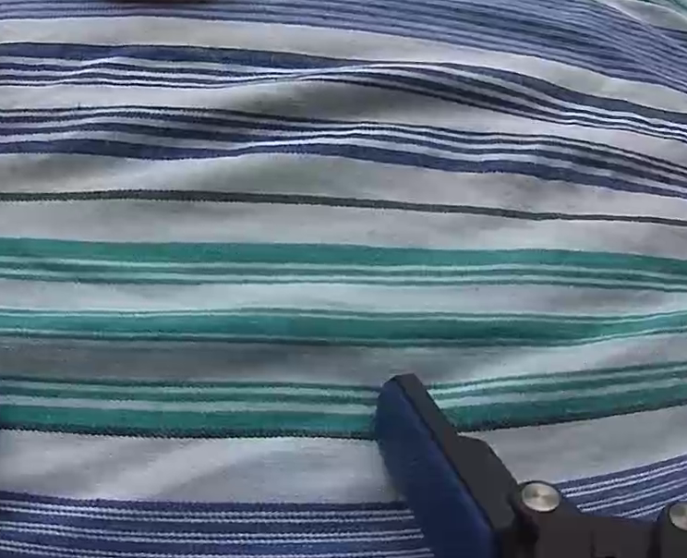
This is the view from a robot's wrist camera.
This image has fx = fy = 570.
The image puts the surface at (319, 192) at a depth of 14.3cm.
The image puts the surface at (270, 395) at a depth of 11.6cm.
The image puts the surface at (544, 105) at a depth of 18.1cm.
The image puts the surface at (537, 246) at a depth of 15.2cm.
The image puts the surface at (467, 109) at a depth of 17.1cm.
The image puts the surface at (597, 82) at a depth of 19.7cm.
Between the surface at (537, 246) and the surface at (467, 109), the distance is 5.0cm.
